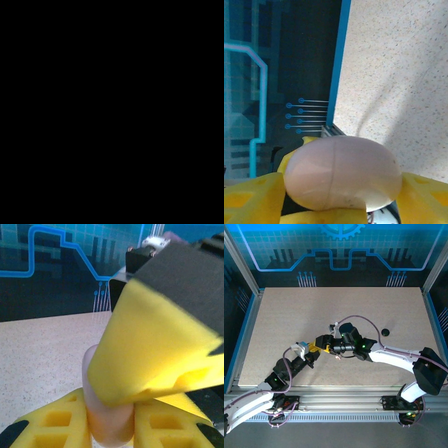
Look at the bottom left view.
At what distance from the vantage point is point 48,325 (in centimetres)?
61.1

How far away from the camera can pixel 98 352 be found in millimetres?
62

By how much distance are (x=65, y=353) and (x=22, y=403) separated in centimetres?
18.1

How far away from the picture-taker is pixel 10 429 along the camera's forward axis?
57 mm

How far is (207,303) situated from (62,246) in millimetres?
659

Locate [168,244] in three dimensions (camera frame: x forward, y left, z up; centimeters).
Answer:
(7.1, -2.2, 3.6)

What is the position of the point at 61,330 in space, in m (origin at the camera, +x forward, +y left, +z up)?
(0.592, 0.166, 0.018)

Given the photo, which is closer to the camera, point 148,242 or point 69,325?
point 148,242

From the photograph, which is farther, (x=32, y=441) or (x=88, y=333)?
(x=88, y=333)

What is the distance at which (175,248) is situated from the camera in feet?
0.226

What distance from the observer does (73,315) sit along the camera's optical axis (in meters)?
0.731

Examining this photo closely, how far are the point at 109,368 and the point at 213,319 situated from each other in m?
0.032

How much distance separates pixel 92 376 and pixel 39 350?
17.52 inches

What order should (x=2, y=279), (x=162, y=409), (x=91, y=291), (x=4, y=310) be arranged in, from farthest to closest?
(x=91, y=291) > (x=4, y=310) > (x=2, y=279) > (x=162, y=409)

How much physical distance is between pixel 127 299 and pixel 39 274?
621 millimetres

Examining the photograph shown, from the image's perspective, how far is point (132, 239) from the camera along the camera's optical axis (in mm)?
783

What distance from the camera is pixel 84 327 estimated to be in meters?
0.646

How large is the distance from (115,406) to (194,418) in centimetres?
2.8

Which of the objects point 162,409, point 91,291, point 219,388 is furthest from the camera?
point 91,291

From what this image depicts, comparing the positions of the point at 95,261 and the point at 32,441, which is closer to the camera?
the point at 32,441

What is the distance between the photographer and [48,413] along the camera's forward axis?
0.067 metres

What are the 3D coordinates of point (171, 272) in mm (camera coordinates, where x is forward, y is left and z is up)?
(59, -19, 21)

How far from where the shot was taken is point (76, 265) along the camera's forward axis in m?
0.665
